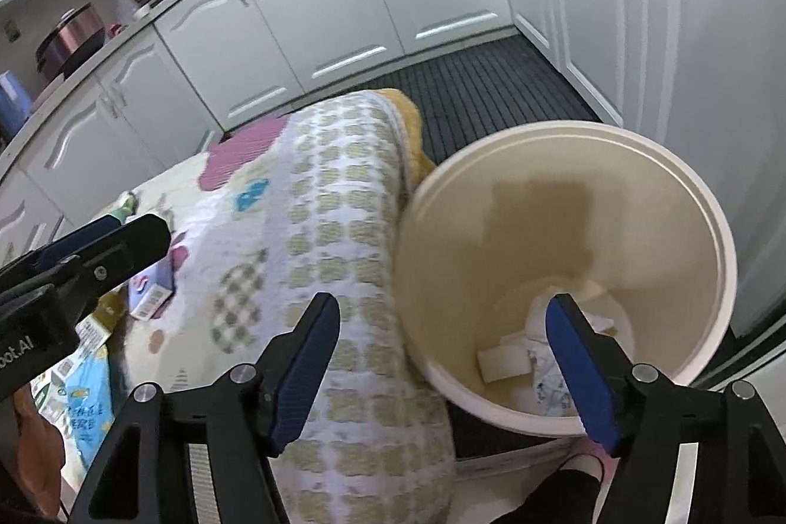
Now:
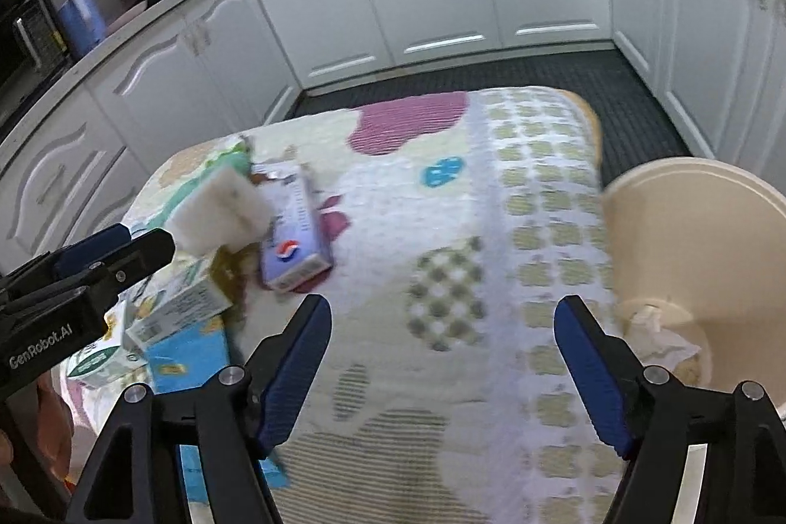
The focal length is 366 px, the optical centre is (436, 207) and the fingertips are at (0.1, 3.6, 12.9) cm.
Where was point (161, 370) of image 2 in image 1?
[74, 395]
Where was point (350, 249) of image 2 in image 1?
[185, 276]
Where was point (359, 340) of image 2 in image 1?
[181, 352]
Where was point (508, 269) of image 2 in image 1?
[281, 275]
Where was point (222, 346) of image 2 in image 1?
[107, 370]
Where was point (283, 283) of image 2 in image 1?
[142, 312]
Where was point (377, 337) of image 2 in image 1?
[192, 348]
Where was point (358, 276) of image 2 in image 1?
[187, 298]
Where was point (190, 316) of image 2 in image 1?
[87, 349]
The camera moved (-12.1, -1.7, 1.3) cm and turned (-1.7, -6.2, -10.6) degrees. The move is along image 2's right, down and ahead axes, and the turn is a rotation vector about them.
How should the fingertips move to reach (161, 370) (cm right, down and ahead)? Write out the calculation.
Same point in image 1: (74, 395)
Lens distortion: too large to triangulate
Depth ~ 18.0 cm
Right of the camera ~ -18.9 cm
Down from the camera ~ 11.2 cm
From the fingertips = (right, down, depth) - fingertips = (-18.9, 11.2, 18.0) - (0.1, 3.6, 12.9) = (-19.0, 7.6, 5.1) cm
Is that point where the fingertips would close? no
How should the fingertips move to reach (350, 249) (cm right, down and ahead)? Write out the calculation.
Same point in image 1: (185, 276)
Lens distortion: too large to triangulate
Depth ~ 25.0 cm
Right of the camera ~ -6.0 cm
Down from the camera ~ 3.0 cm
From the fingertips = (right, down, depth) - fingertips = (-6.0, 3.0, 25.0) - (0.1, 3.6, 12.9) = (-6.1, -0.6, 12.1) cm
Is that point where the fingertips would close? no
